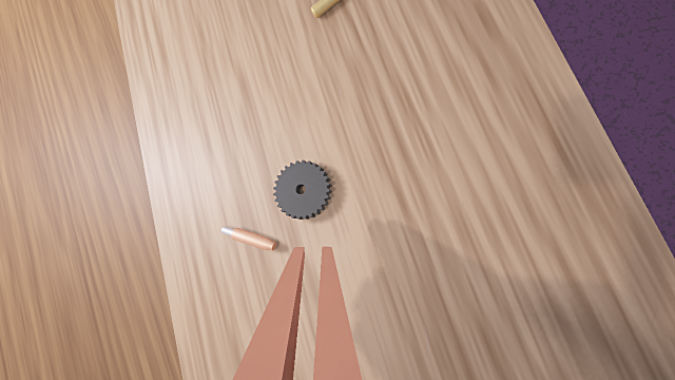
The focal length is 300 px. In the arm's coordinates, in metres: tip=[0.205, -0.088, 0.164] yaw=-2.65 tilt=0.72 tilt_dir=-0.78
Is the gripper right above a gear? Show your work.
Gear: at (311, 194)
Going straight down, the gripper lands at: (346, 244)
Gap right in the image ≈ -0.023 m
Gap up in the image ≈ 0.035 m
Image right, in the arm's axes = (cos(yaw), sin(yaw)) = (cos(-2.65), sin(-2.65)) = (-0.882, -0.472)
Image up, in the arm's axes = (-sin(yaw), cos(yaw)) = (0.472, -0.882)
Move = gap right × image right + gap up × image up = -0.023 × (-0.882, -0.472) + 0.035 × (0.472, -0.882) = (0.037, -0.020) m
Goal = tip + move = (0.205, -0.088) + (0.037, -0.020) = (0.242, -0.108) m
Length of the move = √(0.037² + (-0.020)²) = 0.042 m
Lined up (within 0.02 m)? 0.042 ≥ 0.02, so no
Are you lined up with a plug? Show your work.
Plug: at (250, 238)
Going straight down, the gripper lands at: (346, 244)
Gap right in the image ≈ -0.069 m
Gap up in the image ≈ 0.005 m
Image right, in the arm's axes = (cos(yaw), sin(yaw)) = (cos(-2.65), sin(-2.65)) = (-0.882, -0.472)
Image up, in the arm's axes = (-sin(yaw), cos(yaw)) = (0.472, -0.882)
Move = gap right × image right + gap up × image up = -0.069 × (-0.882, -0.472) + 0.005 × (0.472, -0.882) = (0.063, 0.028) m
Goal = tip + move = (0.205, -0.088) + (0.063, 0.028) = (0.268, -0.060) m
Length of the move = √(0.063² + 0.028²) = 0.069 m
Lined up (within 0.02 m)? 0.069 ≥ 0.02, so no
